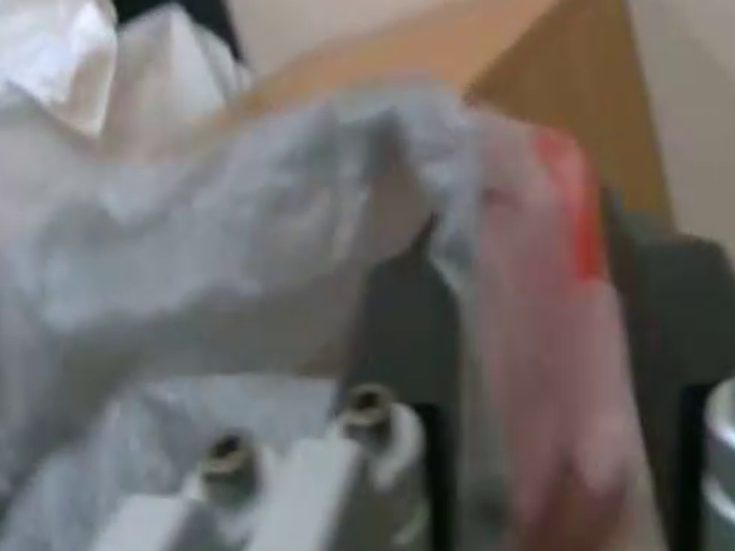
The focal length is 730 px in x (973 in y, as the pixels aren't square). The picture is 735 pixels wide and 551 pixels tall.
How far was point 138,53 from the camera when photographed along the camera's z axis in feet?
2.668

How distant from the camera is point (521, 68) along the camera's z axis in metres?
0.466

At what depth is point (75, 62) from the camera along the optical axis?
2.392 feet

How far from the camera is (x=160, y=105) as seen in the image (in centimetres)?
81.7

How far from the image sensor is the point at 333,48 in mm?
809

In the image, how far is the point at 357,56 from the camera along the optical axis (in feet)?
2.316

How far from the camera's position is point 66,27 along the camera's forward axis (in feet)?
2.500

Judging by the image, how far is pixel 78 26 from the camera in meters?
0.762

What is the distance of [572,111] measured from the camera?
518 mm
